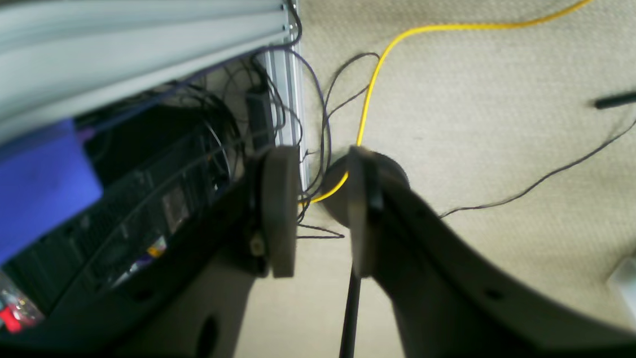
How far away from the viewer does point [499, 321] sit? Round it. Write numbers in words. Five centimetres
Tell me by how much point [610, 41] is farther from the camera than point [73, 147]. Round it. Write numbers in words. Thirty-six centimetres
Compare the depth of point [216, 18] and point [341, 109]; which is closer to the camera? Point [216, 18]
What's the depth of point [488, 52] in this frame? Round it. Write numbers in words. Fifty-seven centimetres
